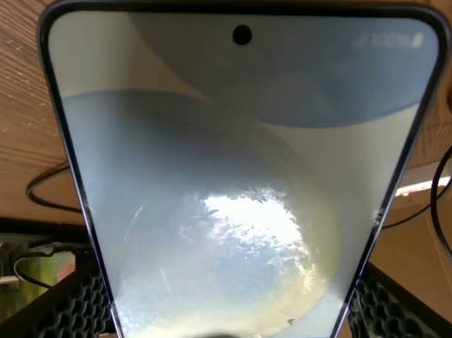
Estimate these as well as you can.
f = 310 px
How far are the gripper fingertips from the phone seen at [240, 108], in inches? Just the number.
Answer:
2.2
